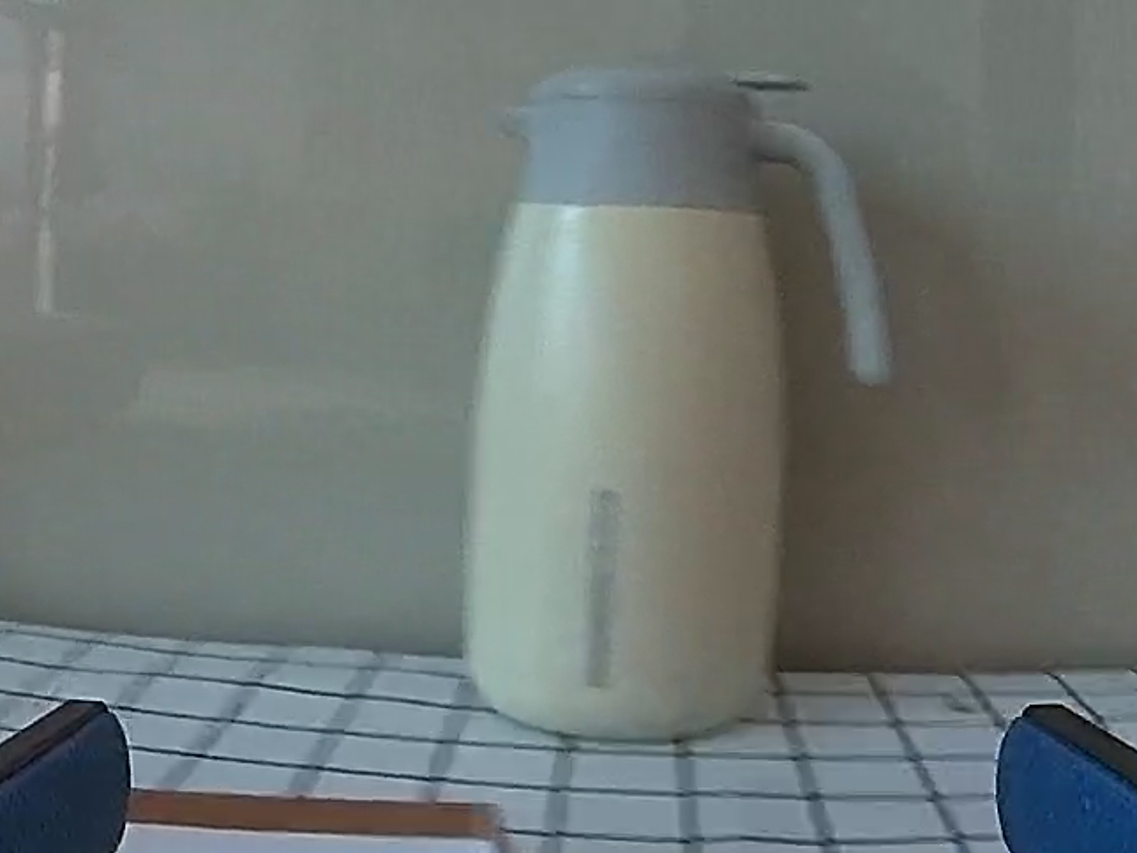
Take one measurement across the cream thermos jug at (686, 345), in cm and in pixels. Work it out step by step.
Physical size ~ 27.1 cm
Edges: (637, 738), (721, 76)
Size in pixels = sqrt((721 - 637)**2 + (738 - 76)**2) = 667 px
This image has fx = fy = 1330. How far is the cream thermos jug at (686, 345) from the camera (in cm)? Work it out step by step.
Depth = focal length * physical size / size in pixels = 1330 * 27.1 / 667 = 54.0 cm
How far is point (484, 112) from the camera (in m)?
0.632
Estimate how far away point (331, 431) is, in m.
0.646
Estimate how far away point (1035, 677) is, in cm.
61.6
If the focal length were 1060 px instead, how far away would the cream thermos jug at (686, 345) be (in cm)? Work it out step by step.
Depth = focal length * physical size / size in pixels = 1060 * 27.1 / 667 = 43.1 cm
